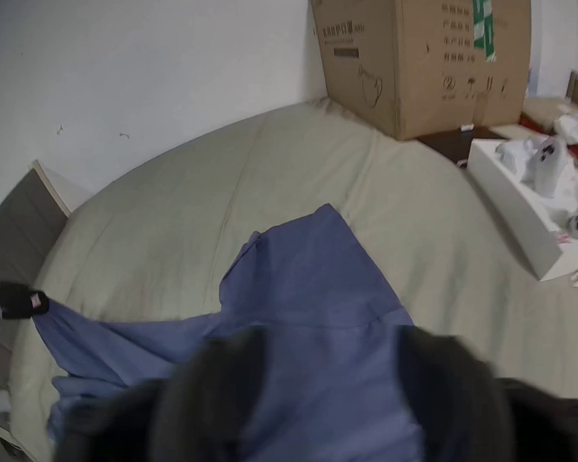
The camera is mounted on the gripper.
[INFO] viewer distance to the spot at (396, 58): 14.8 inches
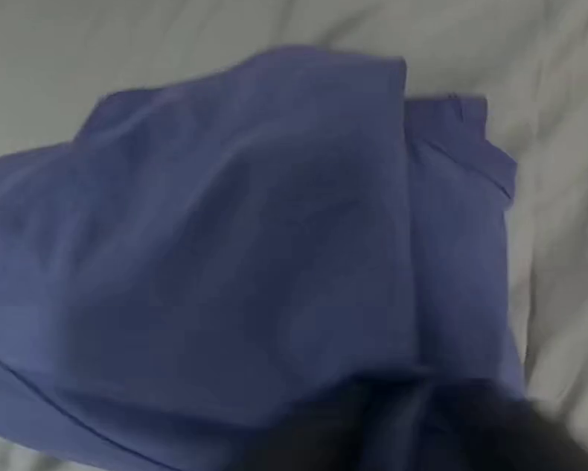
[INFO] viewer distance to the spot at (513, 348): 5.2 inches
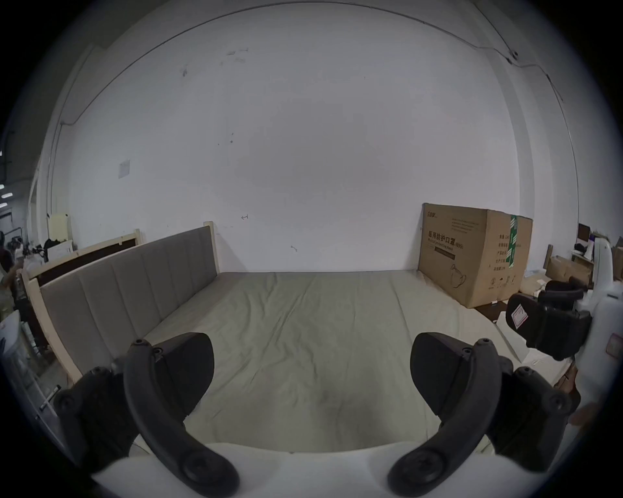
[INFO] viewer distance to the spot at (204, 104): 38.5 inches
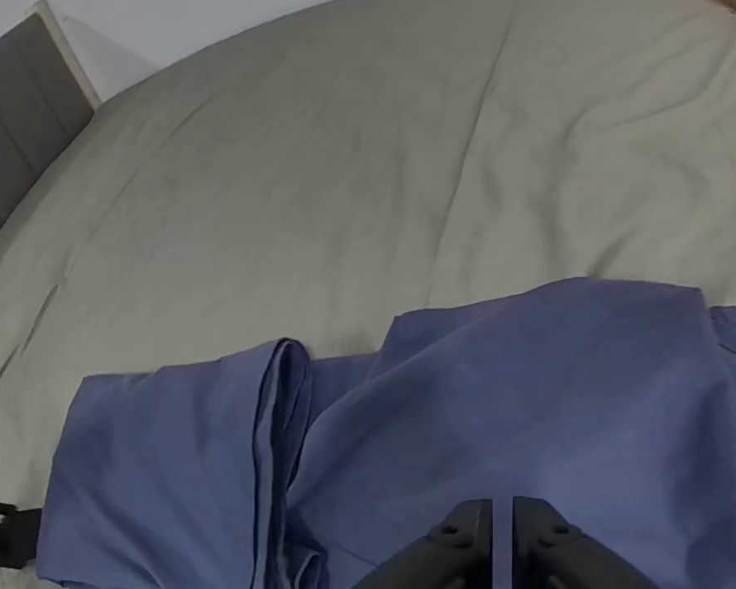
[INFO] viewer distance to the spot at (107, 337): 15.9 inches
